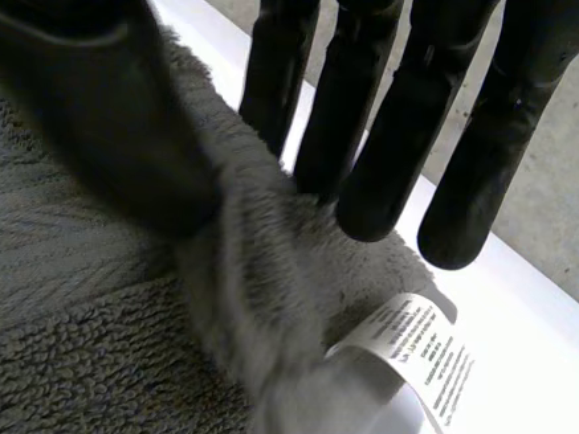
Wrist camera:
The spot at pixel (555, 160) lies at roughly 527 millimetres from the camera.
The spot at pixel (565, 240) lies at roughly 536 millimetres from the camera.
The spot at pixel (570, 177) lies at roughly 524 millimetres from the camera.
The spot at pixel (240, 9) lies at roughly 637 millimetres from the camera.
